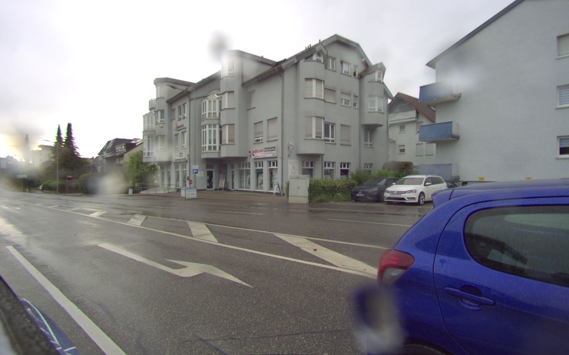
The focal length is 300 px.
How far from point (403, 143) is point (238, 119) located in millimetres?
24510

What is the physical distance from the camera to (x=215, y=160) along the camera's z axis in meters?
29.9

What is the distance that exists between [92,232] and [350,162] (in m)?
21.6

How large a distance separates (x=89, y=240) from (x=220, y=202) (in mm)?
11821

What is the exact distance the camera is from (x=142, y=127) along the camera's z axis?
35.1 metres

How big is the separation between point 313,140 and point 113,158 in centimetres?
5223

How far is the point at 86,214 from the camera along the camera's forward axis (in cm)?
1396

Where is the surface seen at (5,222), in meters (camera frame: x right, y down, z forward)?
(-10.90, 1.77, 11.72)

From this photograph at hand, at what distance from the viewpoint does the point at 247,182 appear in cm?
2691

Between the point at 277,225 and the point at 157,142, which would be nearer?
the point at 277,225

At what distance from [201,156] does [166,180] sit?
9099mm

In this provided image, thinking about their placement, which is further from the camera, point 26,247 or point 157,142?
point 157,142

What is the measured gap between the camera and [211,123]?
27.2 metres

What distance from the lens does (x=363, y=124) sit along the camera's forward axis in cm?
2721

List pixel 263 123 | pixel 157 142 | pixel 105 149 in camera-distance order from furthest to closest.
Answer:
pixel 105 149 > pixel 157 142 > pixel 263 123

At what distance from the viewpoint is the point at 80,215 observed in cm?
1364

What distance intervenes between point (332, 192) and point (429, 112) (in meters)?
28.4

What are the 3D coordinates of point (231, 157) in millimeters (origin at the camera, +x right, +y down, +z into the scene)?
(-4228, -1617, 25599)

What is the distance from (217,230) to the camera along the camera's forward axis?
1167 inches

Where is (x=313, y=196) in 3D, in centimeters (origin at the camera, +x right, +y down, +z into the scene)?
(191, 112, 1678)

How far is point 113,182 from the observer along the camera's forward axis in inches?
1730

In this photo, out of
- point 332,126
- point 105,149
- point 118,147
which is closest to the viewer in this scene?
point 332,126
